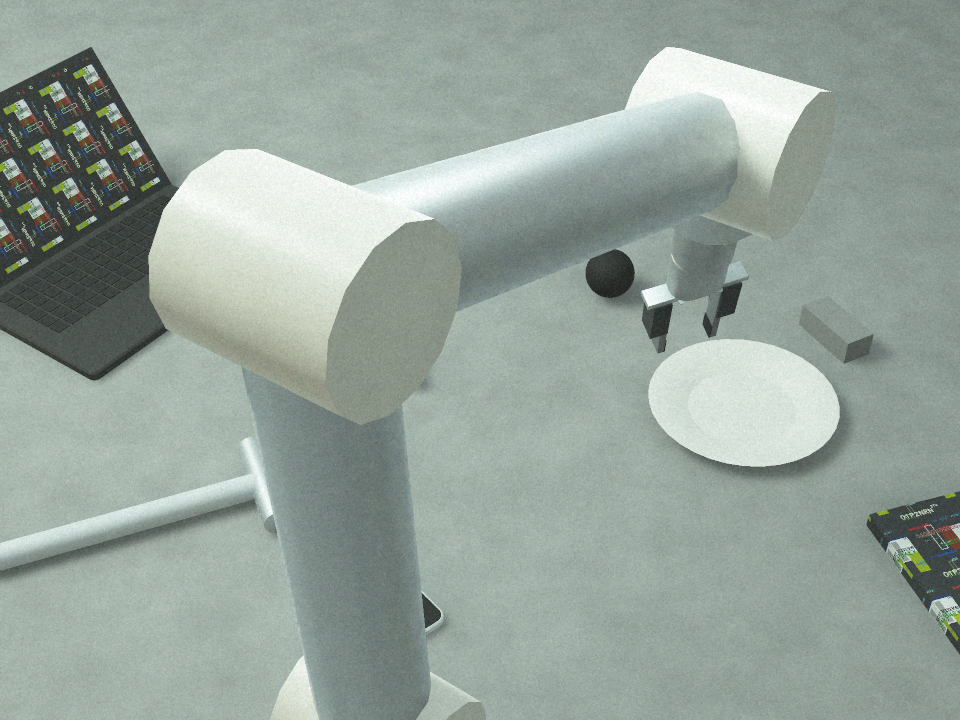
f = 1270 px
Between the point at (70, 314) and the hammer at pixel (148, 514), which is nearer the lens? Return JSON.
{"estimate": "hammer at pixel (148, 514)"}
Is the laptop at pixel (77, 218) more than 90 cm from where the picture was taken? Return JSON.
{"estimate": true}
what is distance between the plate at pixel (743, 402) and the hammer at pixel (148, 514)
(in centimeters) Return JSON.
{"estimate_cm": 61}
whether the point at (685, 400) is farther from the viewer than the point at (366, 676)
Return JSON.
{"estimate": true}
